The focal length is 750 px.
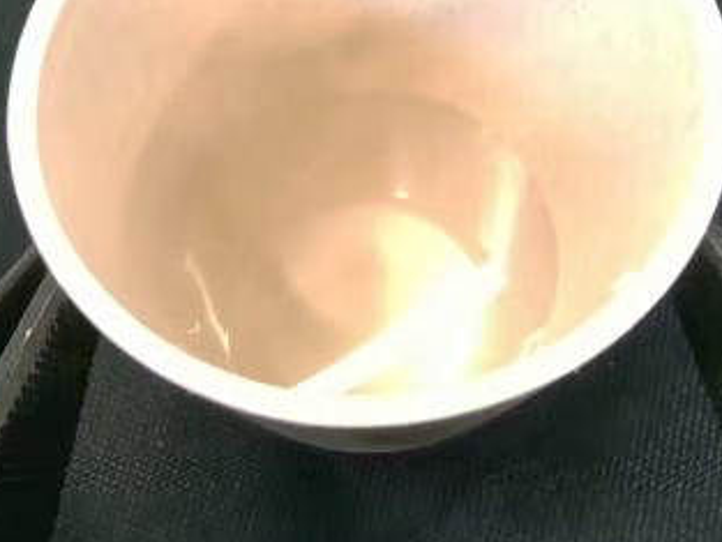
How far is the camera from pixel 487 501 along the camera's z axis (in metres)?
0.161

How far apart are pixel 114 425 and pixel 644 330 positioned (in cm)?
12.3

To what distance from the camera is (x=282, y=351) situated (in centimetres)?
15.6

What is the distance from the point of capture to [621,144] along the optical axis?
4.59 inches

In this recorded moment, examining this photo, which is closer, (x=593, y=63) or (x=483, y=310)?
(x=593, y=63)

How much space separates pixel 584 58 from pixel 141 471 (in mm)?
125

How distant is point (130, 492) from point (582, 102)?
12.4cm

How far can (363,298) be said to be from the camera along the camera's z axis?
161 millimetres

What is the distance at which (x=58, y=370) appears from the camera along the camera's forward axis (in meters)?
0.101

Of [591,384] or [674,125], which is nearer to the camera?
[674,125]

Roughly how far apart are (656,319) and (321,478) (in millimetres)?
83

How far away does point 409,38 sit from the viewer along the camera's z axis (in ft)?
0.440

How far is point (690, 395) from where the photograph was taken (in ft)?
0.543

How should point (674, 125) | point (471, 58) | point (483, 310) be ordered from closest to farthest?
point (674, 125)
point (471, 58)
point (483, 310)

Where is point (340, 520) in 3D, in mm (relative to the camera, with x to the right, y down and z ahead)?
(-5, 54, 160)

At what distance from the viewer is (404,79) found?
142mm

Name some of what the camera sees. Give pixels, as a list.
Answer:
- beige cup (370,121)

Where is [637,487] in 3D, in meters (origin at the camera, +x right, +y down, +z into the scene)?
(0.059, 0.046, 0.161)
